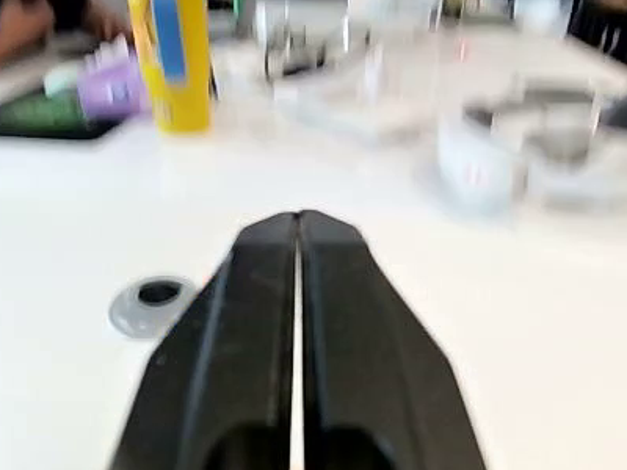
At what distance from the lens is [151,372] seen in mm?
62

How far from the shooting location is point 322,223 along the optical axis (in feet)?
0.28

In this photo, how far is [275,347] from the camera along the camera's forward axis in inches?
2.51

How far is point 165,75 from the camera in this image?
1.668 feet

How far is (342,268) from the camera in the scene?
7.3 centimetres

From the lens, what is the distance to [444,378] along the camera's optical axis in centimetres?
6.4

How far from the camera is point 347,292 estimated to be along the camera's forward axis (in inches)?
2.74

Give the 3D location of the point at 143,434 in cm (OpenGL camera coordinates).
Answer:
(-2.0, -2.4, -5.7)

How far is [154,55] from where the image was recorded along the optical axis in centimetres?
49.9

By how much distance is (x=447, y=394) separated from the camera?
0.06m

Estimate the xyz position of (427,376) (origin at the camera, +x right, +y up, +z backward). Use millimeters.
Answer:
(15, -18, -64)

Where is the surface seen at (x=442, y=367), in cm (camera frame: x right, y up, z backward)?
(1.7, -1.7, -6.5)
